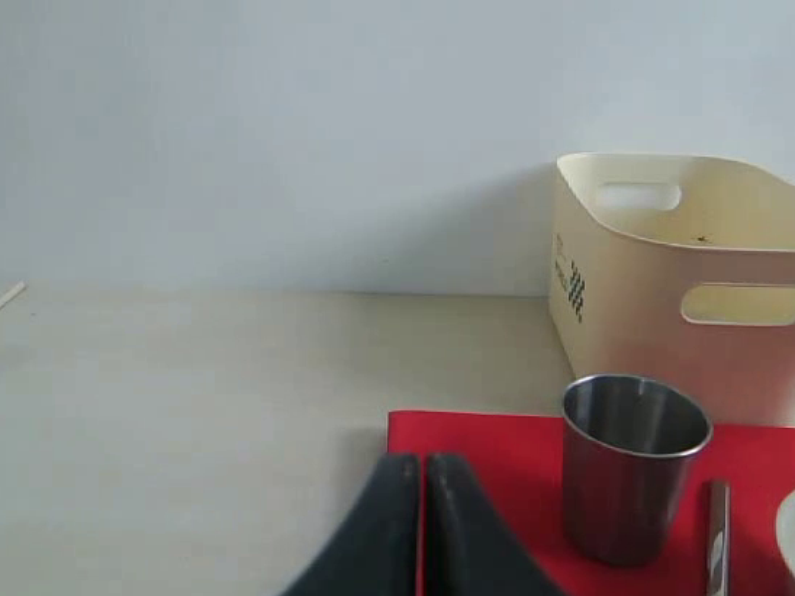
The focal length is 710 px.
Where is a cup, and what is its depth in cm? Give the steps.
Location: (628, 486)
Endpoints: (637, 377), (637, 566)
Span in the image = 566 - 377 = 189 px
True span: about 10.3 cm
Depth = focal length * true span / span in the image = 710 * 10.3 / 189 = 38.7 cm
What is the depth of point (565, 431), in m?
0.38
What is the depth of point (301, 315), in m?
0.66
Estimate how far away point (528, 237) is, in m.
0.69
